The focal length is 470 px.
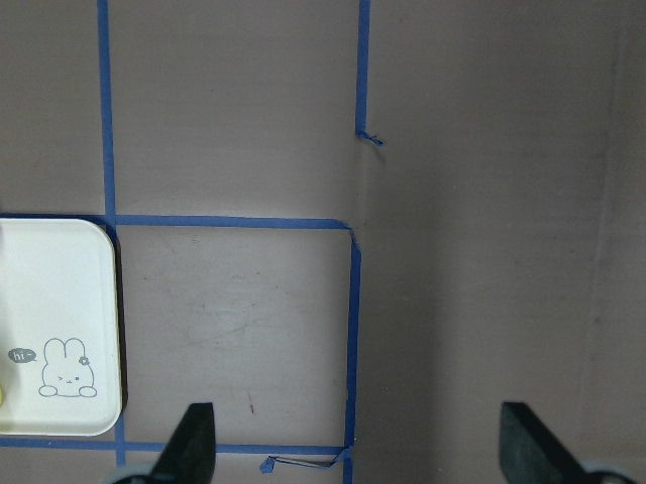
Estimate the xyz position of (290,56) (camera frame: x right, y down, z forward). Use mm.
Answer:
(-33, -174, 435)

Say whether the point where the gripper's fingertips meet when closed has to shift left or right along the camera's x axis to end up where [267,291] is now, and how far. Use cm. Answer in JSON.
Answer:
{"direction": "left", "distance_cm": 7.0}

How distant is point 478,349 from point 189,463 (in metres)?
0.410

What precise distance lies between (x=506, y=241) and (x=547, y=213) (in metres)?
0.048

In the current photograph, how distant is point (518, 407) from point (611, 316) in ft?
1.329

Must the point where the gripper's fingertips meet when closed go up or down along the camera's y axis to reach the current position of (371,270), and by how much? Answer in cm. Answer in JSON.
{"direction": "up", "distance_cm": 3.1}

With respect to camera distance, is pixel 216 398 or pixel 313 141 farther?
pixel 216 398

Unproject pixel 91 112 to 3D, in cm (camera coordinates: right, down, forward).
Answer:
(-22.1, -12.5, 44.2)

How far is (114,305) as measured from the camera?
465 millimetres

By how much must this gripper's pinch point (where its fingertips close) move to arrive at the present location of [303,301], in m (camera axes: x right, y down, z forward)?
(-0.035, 0.001, 0.309)

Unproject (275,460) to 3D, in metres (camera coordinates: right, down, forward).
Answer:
(-0.053, 0.229, 0.494)

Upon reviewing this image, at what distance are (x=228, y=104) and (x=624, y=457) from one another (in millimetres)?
547

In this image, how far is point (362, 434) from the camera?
0.490m

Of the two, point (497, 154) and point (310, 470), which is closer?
point (497, 154)

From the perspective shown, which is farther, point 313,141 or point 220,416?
point 220,416

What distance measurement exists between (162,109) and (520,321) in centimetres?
40.8

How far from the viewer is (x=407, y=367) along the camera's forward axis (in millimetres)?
480

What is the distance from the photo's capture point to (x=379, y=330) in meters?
0.474

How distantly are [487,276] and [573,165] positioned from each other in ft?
0.441

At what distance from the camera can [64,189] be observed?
0.453m

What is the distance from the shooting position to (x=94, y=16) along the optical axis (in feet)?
1.409

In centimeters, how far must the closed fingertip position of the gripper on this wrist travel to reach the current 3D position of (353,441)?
36.4

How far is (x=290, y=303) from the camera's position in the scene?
47.0 cm

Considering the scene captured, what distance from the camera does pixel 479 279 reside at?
466 millimetres

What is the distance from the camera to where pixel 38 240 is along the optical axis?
45.8 centimetres
